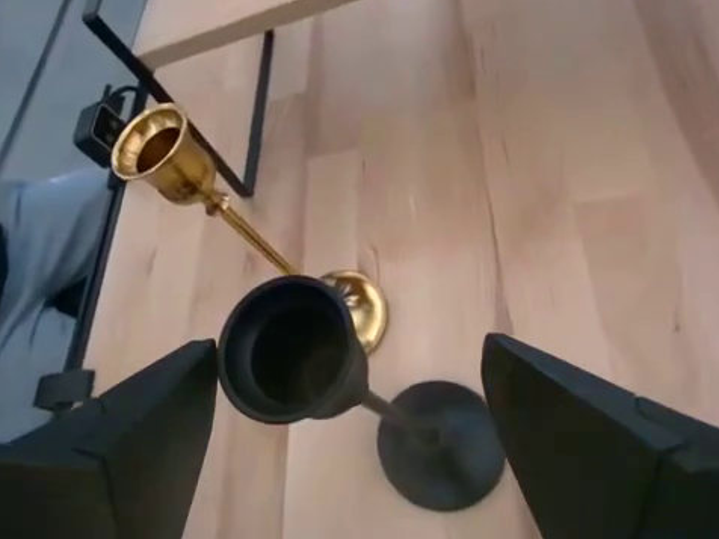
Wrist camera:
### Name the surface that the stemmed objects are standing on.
They are standing on a light-coloured wooden tabletop.

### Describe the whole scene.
Two tall stemmed holders with cup-shaped tops, one gold-coloured and one black, stand on a light wooden surface. Dark gripper fingers reach in from the lower left and lower right. A raised wooden shelf on a black frame is at the top, and part of a person in bluish-grey clothing is visible at the left.

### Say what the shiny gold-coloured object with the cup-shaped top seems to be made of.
It seems to be made of polished metal, possibly brass.

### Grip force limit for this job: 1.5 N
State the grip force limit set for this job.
The grip force limit is 1.5 N.

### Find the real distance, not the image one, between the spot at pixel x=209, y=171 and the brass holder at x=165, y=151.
In the real scene, the spot at pixel x=209, y=171 and the brass holder at x=165, y=151 are separated by 0.018 metres, point to point.

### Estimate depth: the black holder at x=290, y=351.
From the viewpoint of this photo, the black holder at x=290, y=351 is 0.126 metres away.

